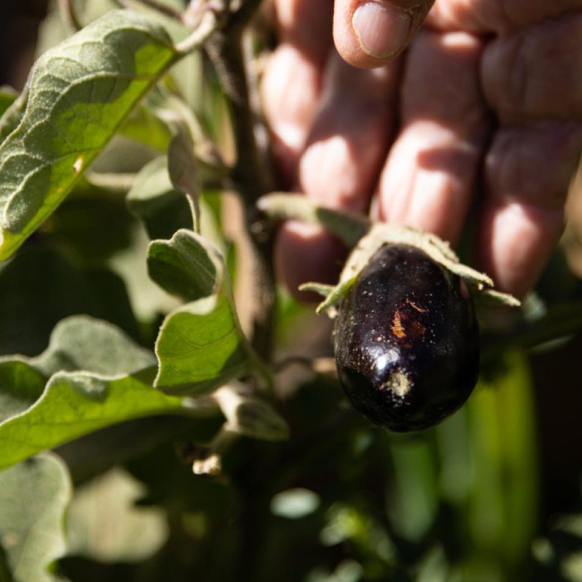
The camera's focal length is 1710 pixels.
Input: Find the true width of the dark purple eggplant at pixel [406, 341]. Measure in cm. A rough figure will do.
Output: ~4 cm
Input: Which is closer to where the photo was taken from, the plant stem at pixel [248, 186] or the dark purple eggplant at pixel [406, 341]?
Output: the dark purple eggplant
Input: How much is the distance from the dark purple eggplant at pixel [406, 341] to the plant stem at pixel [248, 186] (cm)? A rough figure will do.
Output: ~9 cm
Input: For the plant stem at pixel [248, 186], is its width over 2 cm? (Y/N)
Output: N
